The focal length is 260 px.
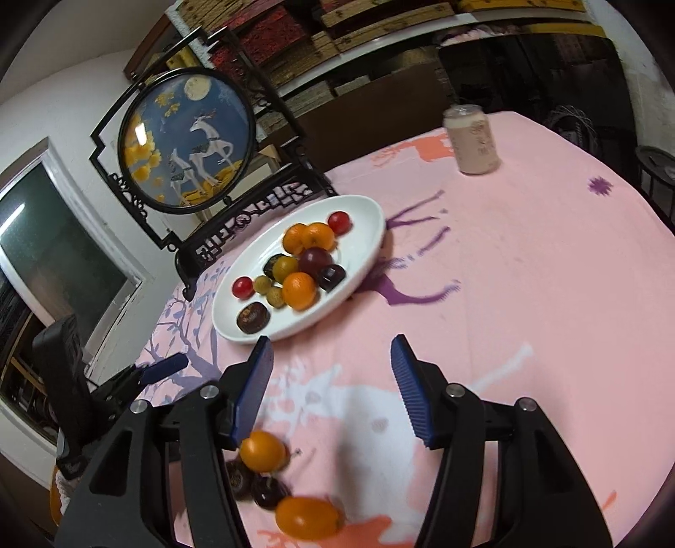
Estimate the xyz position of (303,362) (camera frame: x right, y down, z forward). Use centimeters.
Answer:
(-2.9, 8.1, 23.2)

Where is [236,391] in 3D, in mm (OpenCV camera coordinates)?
(-34, 40, 79)

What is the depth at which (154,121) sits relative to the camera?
0.35m

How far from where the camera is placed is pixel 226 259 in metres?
0.52

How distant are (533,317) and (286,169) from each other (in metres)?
0.47

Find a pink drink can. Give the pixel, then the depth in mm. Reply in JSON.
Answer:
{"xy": [471, 139], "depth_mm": 266}

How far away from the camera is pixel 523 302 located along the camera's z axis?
0.515 feet

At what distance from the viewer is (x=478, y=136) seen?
25.9 cm

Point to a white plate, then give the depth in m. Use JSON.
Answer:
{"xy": [363, 228], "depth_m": 0.319}

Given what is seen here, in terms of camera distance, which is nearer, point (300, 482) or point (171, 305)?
point (300, 482)

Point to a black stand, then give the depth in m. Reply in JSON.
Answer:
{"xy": [186, 139], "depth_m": 0.393}

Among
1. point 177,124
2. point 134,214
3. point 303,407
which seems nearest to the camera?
point 303,407

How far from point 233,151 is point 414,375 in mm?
497

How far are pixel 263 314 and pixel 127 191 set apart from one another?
45.4 cm

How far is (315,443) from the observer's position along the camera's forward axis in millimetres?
168

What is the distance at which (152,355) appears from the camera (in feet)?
1.39

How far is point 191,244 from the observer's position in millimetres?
518

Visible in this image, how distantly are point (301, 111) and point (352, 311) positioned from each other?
3.735 ft

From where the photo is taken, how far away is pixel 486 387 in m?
0.14

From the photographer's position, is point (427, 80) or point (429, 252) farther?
point (427, 80)
